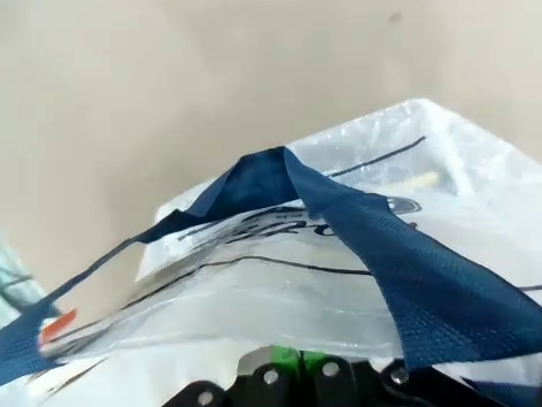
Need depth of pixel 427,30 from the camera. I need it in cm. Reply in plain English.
Roughly 30.8 centimeters.
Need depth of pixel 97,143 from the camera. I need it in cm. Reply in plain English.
Roughly 34.2 centimeters.
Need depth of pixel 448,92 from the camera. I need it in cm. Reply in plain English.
Roughly 32.0 centimeters.
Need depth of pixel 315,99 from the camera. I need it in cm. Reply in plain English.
Roughly 32.7 centimeters.
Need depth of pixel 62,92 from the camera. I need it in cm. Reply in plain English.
Roughly 33.2 centimeters.
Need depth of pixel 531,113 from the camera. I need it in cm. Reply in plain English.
Roughly 31.9 centimeters.
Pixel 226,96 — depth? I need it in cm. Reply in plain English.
I'd say 32.9 centimeters.
